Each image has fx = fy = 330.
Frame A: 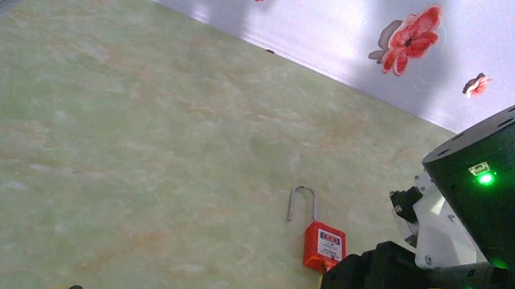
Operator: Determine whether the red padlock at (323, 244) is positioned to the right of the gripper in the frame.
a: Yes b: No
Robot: a: Yes
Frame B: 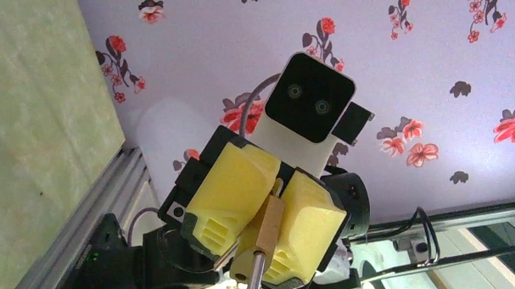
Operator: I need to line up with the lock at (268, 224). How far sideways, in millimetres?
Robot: 6 millimetres to the right.
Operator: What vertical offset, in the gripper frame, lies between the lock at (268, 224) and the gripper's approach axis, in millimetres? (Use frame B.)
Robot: 3 millimetres up.
